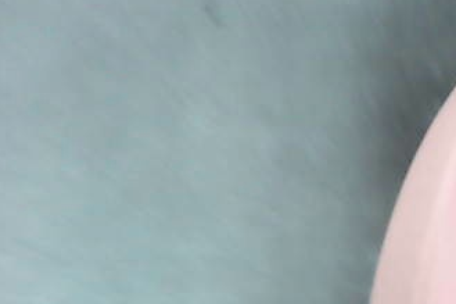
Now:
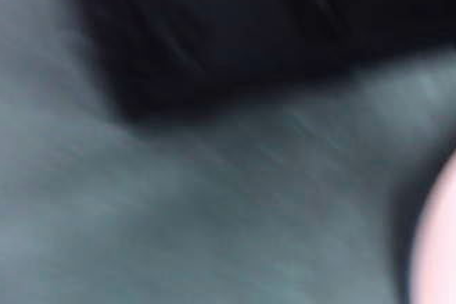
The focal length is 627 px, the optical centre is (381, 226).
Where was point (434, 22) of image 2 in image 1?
out of view
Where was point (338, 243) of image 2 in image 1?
out of view
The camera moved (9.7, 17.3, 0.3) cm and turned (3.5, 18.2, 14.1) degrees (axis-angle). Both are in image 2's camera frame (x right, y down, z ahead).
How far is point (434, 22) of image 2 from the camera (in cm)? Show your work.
Same point in image 1: out of view, so can't triangulate
Estimated depth ≈ 31.5 cm
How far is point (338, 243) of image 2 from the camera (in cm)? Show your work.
Same point in image 1: out of view, so can't triangulate
Estimated depth ≈ 30.7 cm
